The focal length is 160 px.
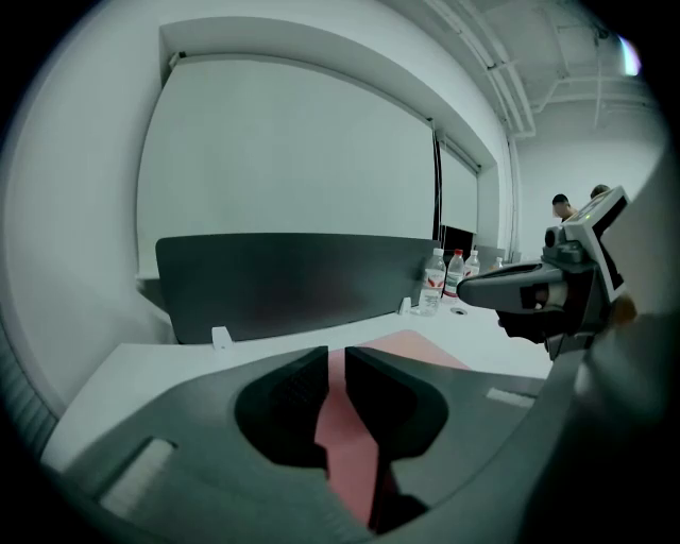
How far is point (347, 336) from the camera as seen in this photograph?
0.394m

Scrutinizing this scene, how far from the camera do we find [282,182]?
1.475ft

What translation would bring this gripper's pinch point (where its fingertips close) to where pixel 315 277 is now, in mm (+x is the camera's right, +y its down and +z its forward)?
(-64, -34, 250)

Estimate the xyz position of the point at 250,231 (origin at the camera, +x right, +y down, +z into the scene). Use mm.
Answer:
(-269, -115, 440)

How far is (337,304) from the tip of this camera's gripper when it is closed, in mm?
296

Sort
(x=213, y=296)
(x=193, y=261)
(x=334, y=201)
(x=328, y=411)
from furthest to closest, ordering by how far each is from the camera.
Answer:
(x=334, y=201) > (x=213, y=296) > (x=193, y=261) > (x=328, y=411)

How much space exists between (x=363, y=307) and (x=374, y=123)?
0.737 metres

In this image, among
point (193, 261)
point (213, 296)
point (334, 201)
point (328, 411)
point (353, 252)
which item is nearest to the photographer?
point (328, 411)

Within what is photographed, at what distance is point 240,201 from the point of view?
41.0 cm

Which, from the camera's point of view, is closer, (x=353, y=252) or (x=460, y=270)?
(x=353, y=252)

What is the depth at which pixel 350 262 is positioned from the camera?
387 millimetres

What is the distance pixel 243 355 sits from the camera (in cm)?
29.2

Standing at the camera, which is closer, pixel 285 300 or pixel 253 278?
pixel 253 278

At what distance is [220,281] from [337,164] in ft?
1.690

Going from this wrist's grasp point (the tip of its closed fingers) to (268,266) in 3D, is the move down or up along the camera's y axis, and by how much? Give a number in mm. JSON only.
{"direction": "up", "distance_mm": 60}

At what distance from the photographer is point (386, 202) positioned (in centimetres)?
63.4

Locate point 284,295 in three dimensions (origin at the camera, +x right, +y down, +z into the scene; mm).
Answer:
(-122, 59, 340)

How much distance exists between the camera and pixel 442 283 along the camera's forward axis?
463mm

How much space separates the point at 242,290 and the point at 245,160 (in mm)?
389

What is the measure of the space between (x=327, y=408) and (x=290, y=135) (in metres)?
0.701

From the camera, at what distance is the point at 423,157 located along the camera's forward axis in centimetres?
68.7

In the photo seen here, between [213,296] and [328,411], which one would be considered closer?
[328,411]

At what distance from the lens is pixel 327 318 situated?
0.403 meters

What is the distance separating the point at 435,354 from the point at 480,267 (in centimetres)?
72.2

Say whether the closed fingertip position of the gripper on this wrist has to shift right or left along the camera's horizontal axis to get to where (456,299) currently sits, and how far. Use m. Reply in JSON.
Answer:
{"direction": "right", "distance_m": 0.473}

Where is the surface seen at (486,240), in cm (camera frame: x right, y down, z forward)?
(132.1, -25.8, 114.6)

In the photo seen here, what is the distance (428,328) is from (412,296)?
0.131 metres
